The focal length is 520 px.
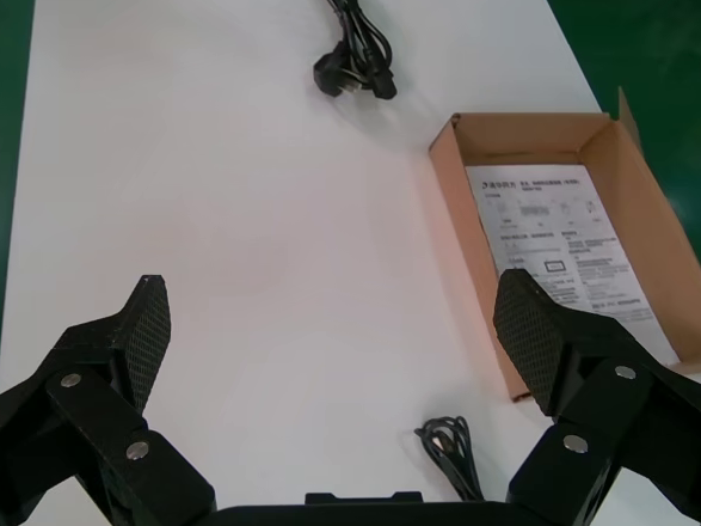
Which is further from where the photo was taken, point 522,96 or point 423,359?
point 522,96

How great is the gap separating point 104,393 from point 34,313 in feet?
0.898

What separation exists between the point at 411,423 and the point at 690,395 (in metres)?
0.277

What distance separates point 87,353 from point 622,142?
529 mm

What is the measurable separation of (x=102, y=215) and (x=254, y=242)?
112 mm

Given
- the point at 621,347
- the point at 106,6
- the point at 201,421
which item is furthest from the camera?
the point at 106,6

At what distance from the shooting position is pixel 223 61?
0.461m

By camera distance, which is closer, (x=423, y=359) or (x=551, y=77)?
(x=423, y=359)

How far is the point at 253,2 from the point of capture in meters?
0.508

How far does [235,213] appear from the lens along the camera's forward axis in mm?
394

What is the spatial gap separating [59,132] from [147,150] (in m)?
0.067

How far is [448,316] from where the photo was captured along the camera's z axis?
0.414 m

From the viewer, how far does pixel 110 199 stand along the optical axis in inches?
14.42

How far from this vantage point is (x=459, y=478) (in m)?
0.348

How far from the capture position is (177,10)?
47.2 centimetres

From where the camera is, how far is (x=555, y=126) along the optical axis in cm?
50.7

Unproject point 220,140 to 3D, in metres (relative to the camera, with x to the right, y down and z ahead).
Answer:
(-0.108, -0.101, 0.421)

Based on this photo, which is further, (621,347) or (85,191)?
(85,191)

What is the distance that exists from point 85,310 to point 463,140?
0.346 meters

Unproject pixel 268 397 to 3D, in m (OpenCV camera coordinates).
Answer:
(-0.055, 0.089, 0.341)

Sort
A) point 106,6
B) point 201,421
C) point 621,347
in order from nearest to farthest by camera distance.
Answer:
point 621,347, point 201,421, point 106,6

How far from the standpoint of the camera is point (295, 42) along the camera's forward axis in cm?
50.0

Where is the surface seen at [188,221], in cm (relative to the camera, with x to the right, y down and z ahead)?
(-12.1, -3.1, 37.8)
